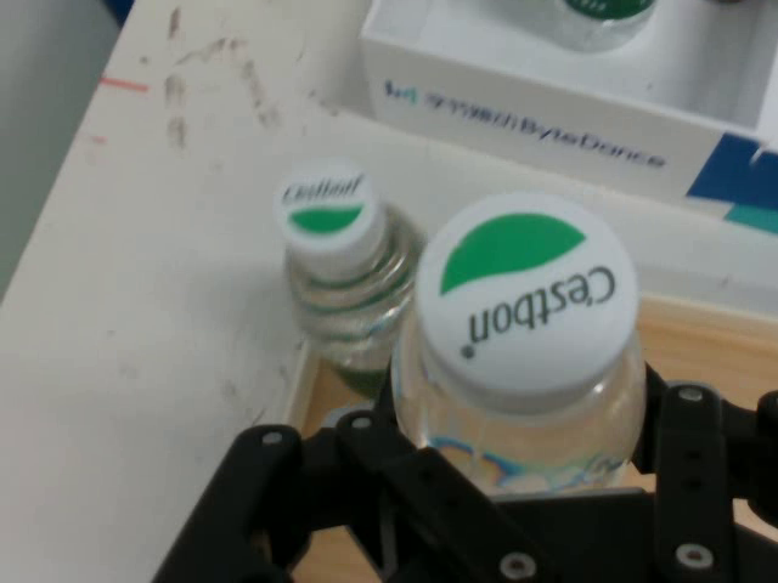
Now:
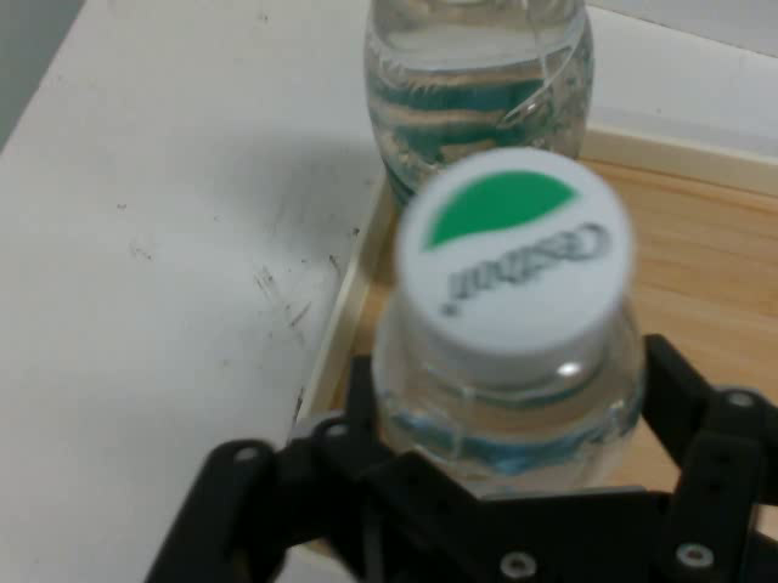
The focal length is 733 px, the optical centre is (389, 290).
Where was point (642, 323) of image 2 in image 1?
hidden
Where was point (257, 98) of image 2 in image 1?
[216, 235]
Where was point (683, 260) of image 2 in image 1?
hidden
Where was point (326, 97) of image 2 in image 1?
[272, 232]
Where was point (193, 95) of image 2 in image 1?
[164, 233]
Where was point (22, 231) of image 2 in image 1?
[30, 355]
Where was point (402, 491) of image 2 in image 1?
on the gripper
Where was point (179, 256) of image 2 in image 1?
[159, 372]
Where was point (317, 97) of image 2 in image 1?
[265, 233]
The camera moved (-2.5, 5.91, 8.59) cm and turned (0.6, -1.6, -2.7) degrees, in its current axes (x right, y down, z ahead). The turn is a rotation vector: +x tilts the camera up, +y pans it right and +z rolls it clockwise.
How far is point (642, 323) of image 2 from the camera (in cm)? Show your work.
Same point in image 1: hidden, so can't triangulate
Depth ~ 29.3 cm
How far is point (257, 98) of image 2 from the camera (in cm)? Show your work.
Same point in image 1: (216, 235)
Lens distortion: small
Without the rotation = (216, 235) rotated by (-0.6, 1.6, 2.7) degrees = (240, 235)
Parallax in y = 235 - 98 = 137 px
Pixels from centre = 235 - 290 = -55 px
Depth = (focal length * move down - pixels from centre * move ahead) / parallax = (733 * 5.91 - (-55) * 8.59) / 137 = (4332.03 - (-472.45)) / 137 = 4804.48 / 137 = 35.1 cm
